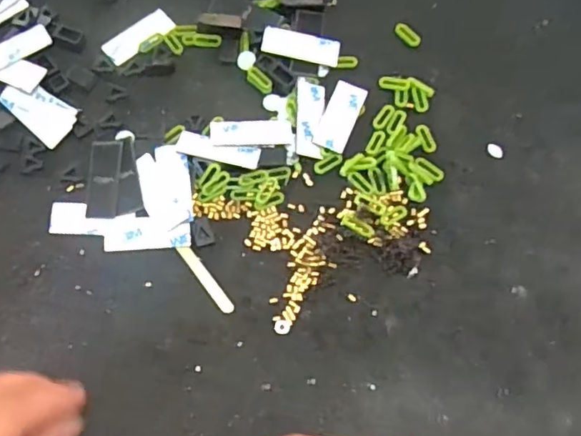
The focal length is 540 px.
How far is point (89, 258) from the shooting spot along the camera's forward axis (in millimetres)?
309

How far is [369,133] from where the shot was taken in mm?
360

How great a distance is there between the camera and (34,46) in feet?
1.111

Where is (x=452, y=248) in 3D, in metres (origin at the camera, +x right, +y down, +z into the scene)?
(0.095, 0.018, 0.346)

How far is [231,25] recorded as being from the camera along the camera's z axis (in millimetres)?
367

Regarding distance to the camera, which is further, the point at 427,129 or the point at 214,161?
the point at 427,129

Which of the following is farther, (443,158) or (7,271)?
(443,158)

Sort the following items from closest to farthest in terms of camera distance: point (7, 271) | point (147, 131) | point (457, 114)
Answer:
point (7, 271) → point (147, 131) → point (457, 114)

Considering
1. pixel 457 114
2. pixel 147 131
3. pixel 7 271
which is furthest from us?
pixel 457 114

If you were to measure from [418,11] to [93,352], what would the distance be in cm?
31.3

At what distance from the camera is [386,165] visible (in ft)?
1.155

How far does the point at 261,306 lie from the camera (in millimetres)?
316

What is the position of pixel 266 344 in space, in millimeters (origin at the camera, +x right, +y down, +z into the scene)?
(-14, 72, 311)

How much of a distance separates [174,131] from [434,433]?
0.757 ft

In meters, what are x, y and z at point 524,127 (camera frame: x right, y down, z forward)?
(0.148, -0.058, 0.380)

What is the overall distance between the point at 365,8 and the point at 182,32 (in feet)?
0.421

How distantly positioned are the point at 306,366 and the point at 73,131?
0.660 feet

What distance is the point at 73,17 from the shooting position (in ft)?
1.181

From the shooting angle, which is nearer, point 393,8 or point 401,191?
point 401,191

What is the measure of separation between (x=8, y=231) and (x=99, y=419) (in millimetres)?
125

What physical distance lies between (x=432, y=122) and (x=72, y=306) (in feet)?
0.833

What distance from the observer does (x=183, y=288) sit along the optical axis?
312mm

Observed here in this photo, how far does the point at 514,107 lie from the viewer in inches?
15.13
